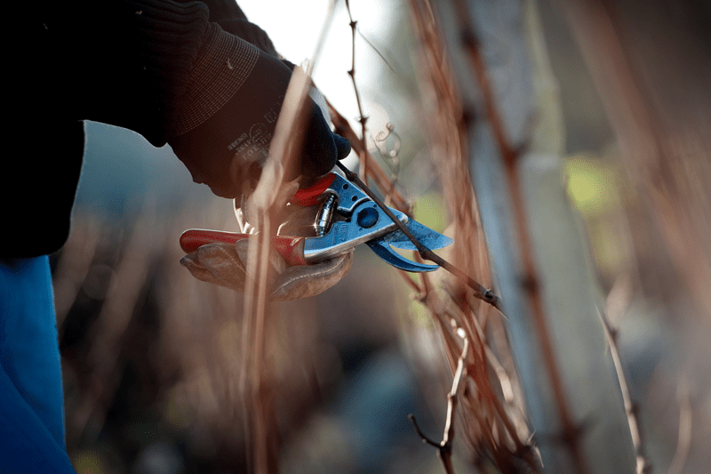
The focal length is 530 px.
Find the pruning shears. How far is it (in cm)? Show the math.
Pixel: (338, 228)
Edge pixels: (186, 231), (450, 239)
Apparent span = √((450 − 186)² + (239 − 231)²) = 264 px
Actual span ≈ 22.7 cm
Distance = focal length × actual span / apparent span = 530 × 22.7 / 264 = 45.6 cm
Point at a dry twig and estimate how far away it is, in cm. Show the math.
Pixel: (451, 412)
Edge pixels: (445, 470), (465, 337)
Apparent span = √((465 − 445)² + (470 − 337)²) = 134 px
Actual span ≈ 9.5 cm
Distance = focal length × actual span / apparent span = 530 × 9.5 / 134 = 37.6 cm
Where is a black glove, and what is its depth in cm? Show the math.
Pixel: (243, 117)
Edge pixels: (193, 71), (314, 176)
Apparent span = √((314 − 193)² + (176 − 71)²) = 160 px
Actual span ≈ 12.5 cm
Distance = focal length × actual span / apparent span = 530 × 12.5 / 160 = 41.4 cm
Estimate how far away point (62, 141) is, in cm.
44.0
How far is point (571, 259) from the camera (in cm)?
33.0
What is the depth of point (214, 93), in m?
0.404
